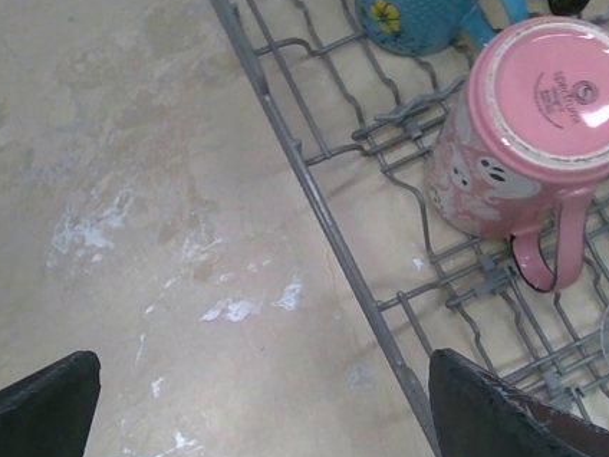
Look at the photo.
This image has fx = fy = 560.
**Would at least one of these be false in the camera view: 'the pink cup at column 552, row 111 is left of the gripper', 'the gripper is right of the pink cup'?**
Yes.

**Hand placement for shoving the pink cup away from the gripper: left or right side of it, from the camera's view?**
Left.

